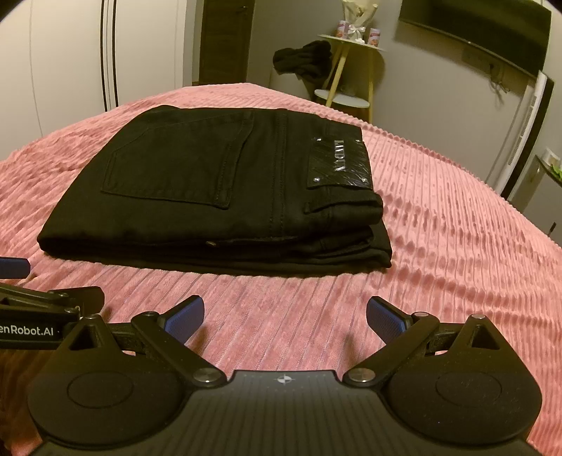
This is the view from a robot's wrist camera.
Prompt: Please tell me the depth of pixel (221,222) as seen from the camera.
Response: About 208 mm.

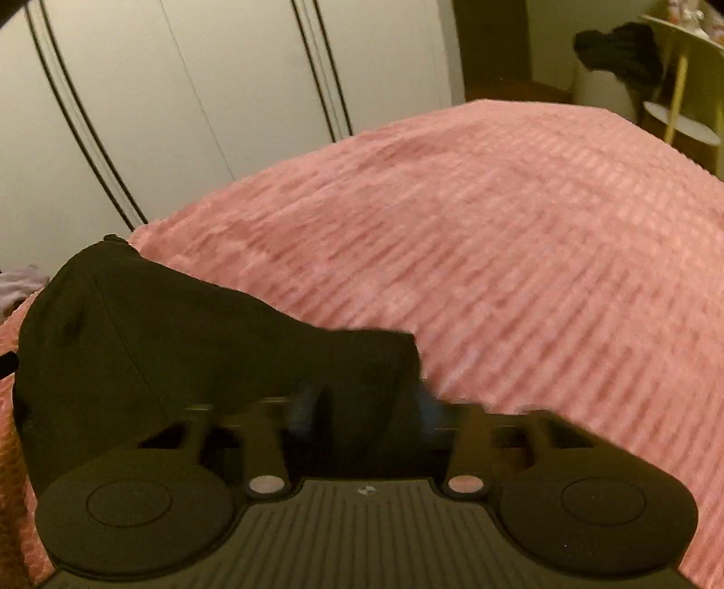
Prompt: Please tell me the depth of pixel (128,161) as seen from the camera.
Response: About 1002 mm.

